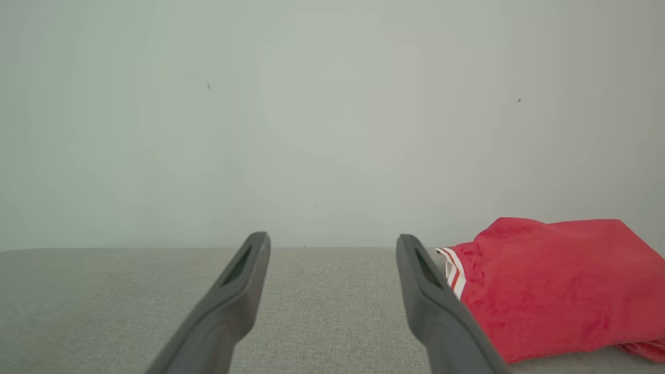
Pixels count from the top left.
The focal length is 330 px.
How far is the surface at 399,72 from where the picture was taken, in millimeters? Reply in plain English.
Somewhere near 564 millimetres.
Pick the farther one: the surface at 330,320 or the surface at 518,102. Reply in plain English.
The surface at 518,102 is more distant.
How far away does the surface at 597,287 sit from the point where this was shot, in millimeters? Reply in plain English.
It's roughly 281 millimetres from the lens.
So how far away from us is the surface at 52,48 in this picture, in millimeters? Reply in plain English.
The surface at 52,48 sits about 584 millimetres away.
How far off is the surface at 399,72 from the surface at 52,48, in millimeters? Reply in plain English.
Straight line: 630 millimetres.
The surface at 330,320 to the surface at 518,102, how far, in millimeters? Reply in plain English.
Roughly 503 millimetres.
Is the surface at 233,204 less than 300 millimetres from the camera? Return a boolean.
False
